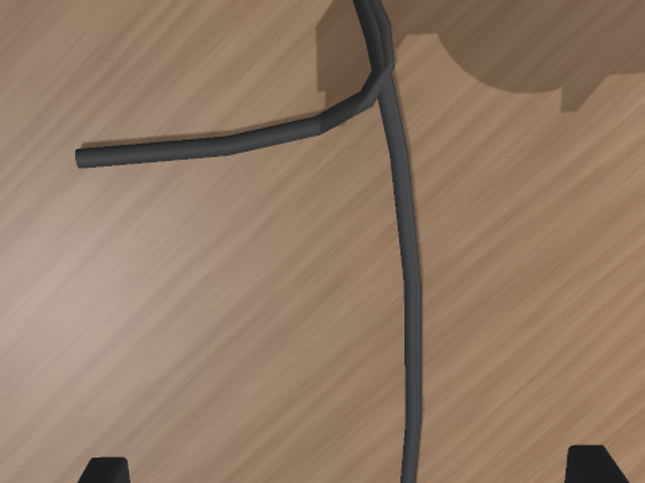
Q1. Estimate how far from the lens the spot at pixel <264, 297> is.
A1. The spot at pixel <264, 297> sits about 0.239 meters away.

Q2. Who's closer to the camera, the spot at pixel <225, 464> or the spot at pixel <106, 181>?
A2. Looks like the spot at pixel <106, 181>.

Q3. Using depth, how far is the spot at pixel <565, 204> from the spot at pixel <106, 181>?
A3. Best guess: 0.164 meters.

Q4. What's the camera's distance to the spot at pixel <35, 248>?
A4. Roughly 0.227 meters from the viewpoint.

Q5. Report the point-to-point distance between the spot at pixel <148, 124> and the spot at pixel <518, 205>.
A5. Roughly 0.134 meters in a straight line.

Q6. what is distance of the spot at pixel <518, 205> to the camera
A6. About 0.237 meters.

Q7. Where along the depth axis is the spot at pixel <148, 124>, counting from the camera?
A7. It's roughly 0.218 meters from the lens.

